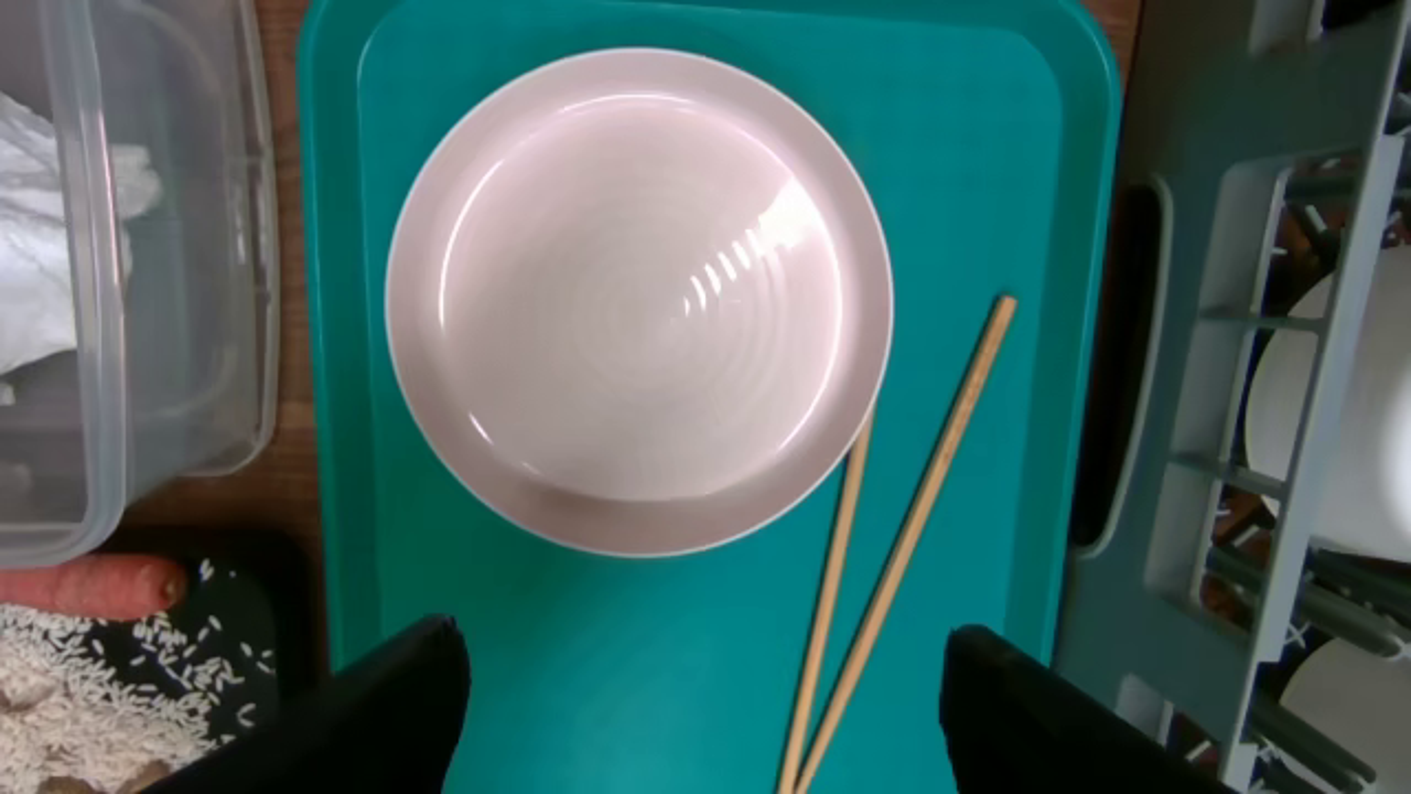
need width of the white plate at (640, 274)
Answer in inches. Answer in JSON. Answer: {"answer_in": 7.3}
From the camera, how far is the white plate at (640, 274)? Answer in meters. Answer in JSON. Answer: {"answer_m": 0.276}
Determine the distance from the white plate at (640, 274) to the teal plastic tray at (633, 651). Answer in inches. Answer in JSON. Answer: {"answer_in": 6.3}
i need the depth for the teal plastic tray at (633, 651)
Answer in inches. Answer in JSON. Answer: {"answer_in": 12.2}
